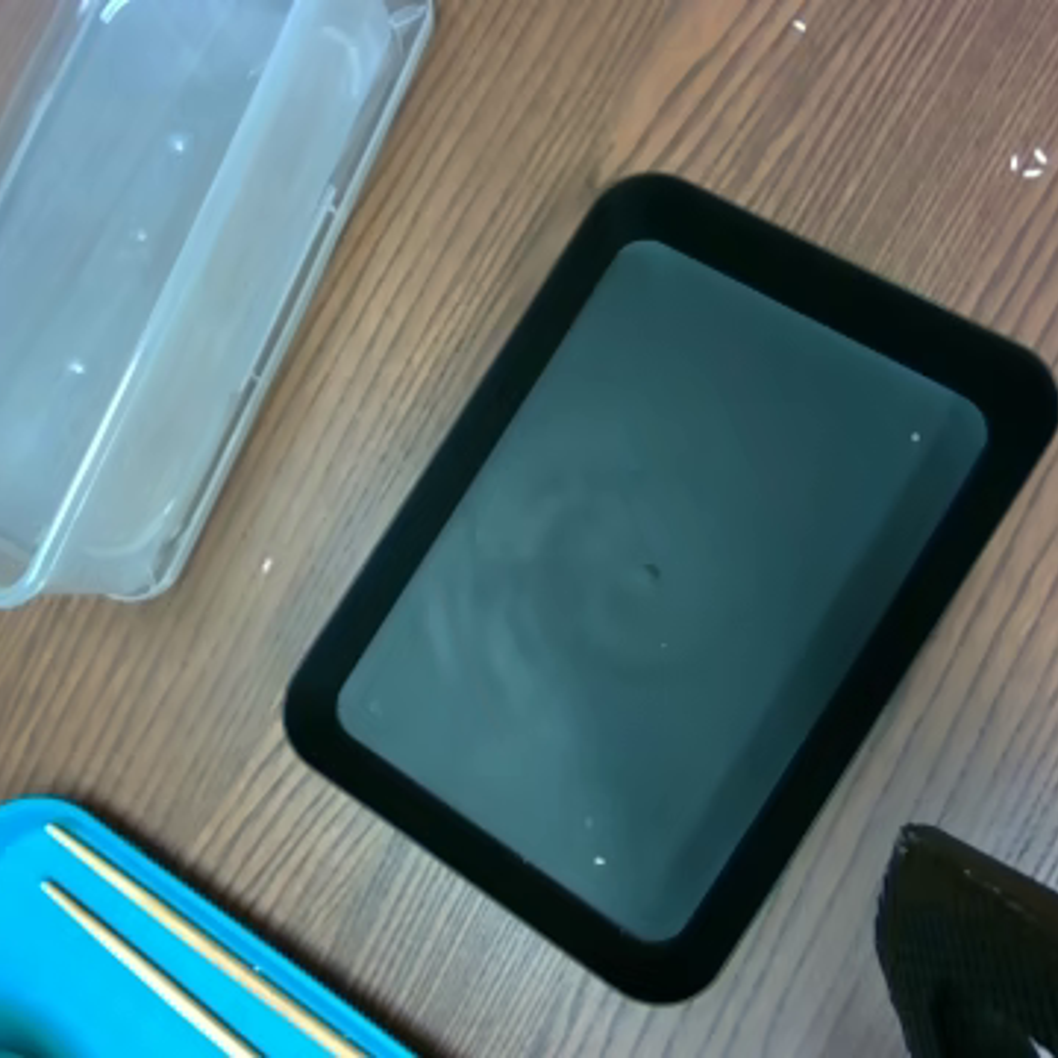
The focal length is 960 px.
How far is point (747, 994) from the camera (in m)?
0.360
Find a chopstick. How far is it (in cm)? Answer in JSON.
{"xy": [171, 994], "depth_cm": 39.9}
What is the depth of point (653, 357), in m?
0.398
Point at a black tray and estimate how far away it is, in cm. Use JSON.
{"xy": [686, 495], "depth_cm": 38.8}
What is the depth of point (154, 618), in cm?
43.1
